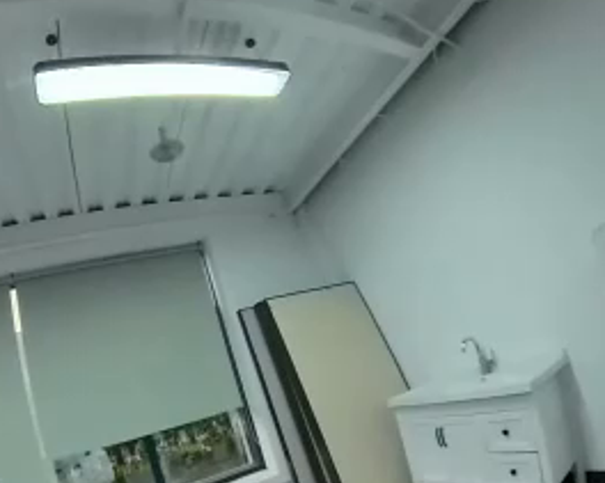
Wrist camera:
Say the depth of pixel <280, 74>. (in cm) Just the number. 179.7
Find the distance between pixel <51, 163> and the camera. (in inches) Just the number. 80.2
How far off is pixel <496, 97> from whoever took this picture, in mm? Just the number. 2039
